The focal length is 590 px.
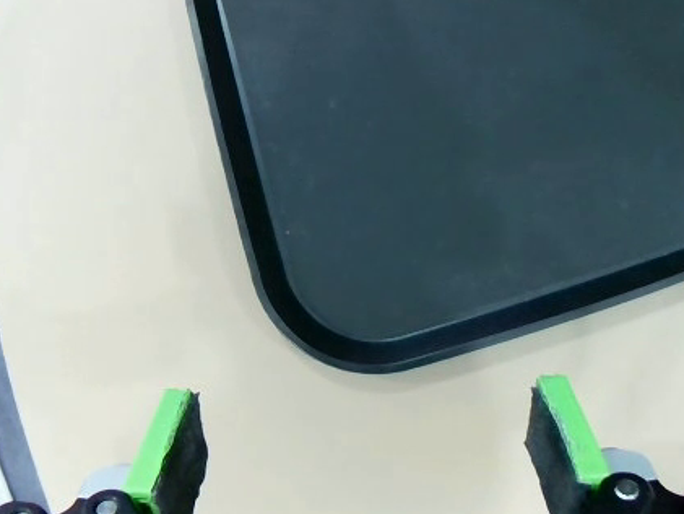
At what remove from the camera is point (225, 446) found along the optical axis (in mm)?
286

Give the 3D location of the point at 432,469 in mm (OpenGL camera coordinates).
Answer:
(44, -105, -275)

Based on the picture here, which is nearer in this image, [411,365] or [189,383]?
[411,365]

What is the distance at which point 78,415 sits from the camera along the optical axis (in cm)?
29.6

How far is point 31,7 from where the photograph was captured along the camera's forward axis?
313mm

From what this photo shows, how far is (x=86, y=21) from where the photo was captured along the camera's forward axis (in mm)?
308

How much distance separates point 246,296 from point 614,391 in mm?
190

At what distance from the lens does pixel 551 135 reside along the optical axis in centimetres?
27.4

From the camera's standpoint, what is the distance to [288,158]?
11.28 inches

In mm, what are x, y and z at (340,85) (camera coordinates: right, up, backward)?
(-1, 86, -286)

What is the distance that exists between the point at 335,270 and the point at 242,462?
4.28 inches

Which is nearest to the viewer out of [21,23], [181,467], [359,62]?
[181,467]

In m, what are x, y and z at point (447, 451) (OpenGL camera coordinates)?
(0.051, -0.095, -0.274)

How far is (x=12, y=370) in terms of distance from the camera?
30.3cm

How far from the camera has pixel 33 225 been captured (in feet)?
1.000

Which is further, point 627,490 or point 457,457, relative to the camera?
point 457,457

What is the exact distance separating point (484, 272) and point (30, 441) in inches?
10.69

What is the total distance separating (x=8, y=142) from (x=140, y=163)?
0.311 feet

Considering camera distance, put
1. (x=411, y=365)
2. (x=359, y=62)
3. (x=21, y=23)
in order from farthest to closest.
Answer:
(x=21, y=23) > (x=359, y=62) > (x=411, y=365)

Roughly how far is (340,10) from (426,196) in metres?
0.108

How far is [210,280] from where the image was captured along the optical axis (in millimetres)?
291

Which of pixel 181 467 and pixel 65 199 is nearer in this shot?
pixel 181 467

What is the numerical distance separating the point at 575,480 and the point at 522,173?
200mm
